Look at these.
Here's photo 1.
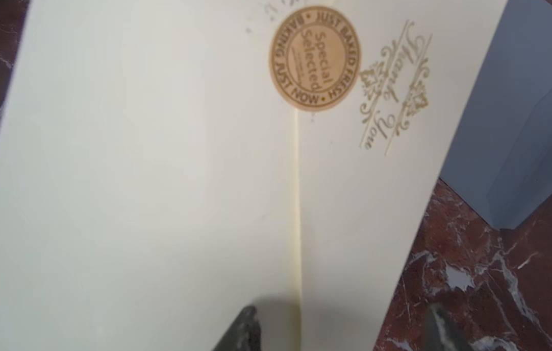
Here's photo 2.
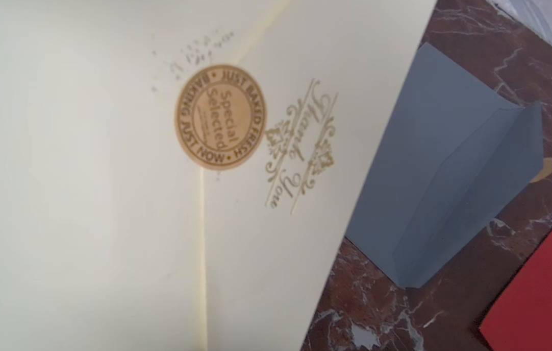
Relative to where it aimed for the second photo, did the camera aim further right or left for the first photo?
Left

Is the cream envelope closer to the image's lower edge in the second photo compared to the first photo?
Yes

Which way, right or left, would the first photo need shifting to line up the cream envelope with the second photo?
Left

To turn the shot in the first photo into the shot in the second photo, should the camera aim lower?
No

